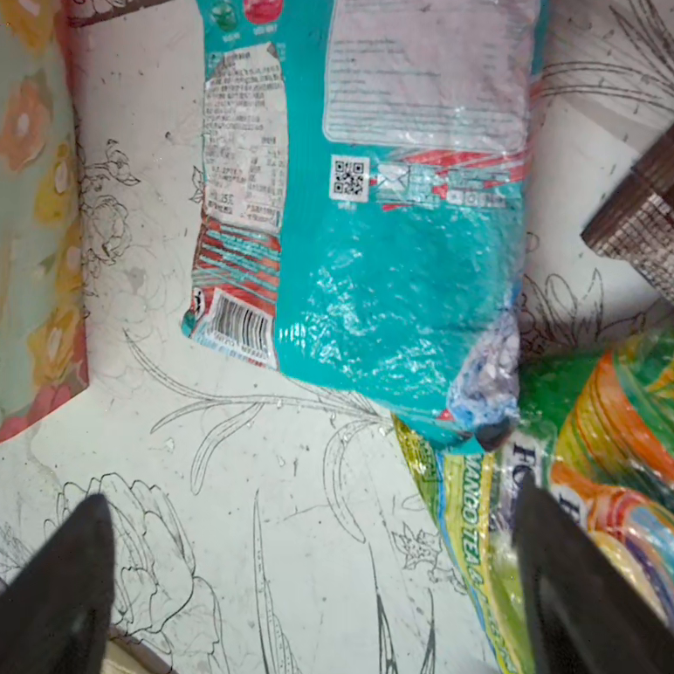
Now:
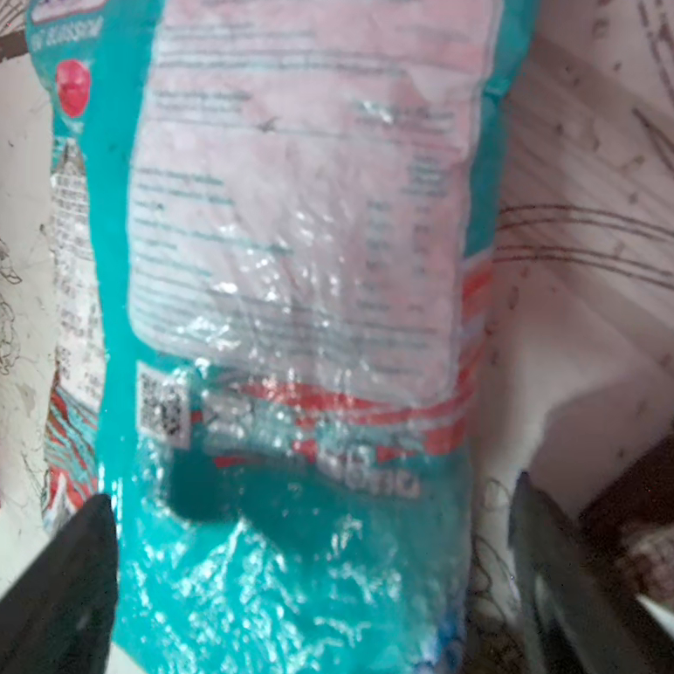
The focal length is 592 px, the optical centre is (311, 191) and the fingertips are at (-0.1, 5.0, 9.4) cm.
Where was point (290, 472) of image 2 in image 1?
[431, 205]
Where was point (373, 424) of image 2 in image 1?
[482, 167]
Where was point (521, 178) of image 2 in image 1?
[548, 49]
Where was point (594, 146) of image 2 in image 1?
[589, 27]
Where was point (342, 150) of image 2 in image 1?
[471, 18]
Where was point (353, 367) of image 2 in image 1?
[472, 135]
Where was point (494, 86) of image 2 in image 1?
out of view
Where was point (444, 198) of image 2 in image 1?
[523, 41]
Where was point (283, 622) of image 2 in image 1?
[426, 291]
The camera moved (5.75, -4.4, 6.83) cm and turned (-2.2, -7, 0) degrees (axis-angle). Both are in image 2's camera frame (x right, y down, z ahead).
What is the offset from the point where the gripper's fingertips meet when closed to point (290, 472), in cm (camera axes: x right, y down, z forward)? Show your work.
Same point in image 1: (431, 205)
Lens distortion: small
Without the rotation = (431, 205) rotated by (2.2, 7, 0) degrees = (509, 182)
Disparity in y = 182 - 472 = -290 px
Pixels from centre = 182 - 191 = -9 px
Depth = (focal length * move down - pixels from centre * move ahead) / disparity = (592 * (-4.4) - (-9) * 6.83) / (-290) = (-2604.8 - (-61.47)) / (-290) = -2543.33 / (-290) = 8.8 cm
Right of the camera ~ -0.3 cm
Down from the camera ~ 3.9 cm
Offset = (right, down, depth) - fingertips = (-0.3, 3.9, 8.8) - (-0.1, 5.0, 9.4) = (-0.2, -1.1, -0.6) cm
Would the fingertips close on that exact spot? maybe
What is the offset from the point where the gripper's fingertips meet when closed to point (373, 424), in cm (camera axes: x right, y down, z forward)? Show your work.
Same point in image 1: (482, 167)
Lens distortion: small
Without the rotation = (482, 167) rotated by (2.2, 7, 0) degrees = (564, 143)
Disparity in y = 143 - 424 = -281 px
Pixels from centre = 143 - 191 = -48 px
Depth = (focal length * move down - pixels from centre * move ahead) / disparity = (592 * (-4.4) - (-48) * 6.83) / (-281) = (-2604.8 - (-327.84)) / (-281) = -2276.96 / (-281) = 8.1 cm
Right of the camera ~ 0.8 cm
Down from the camera ~ 3.0 cm
Offset = (right, down, depth) - fingertips = (0.8, 3.0, 8.1) - (-0.1, 5.0, 9.4) = (0.9, -2.0, -1.3) cm
Would the fingertips close on that exact spot? no
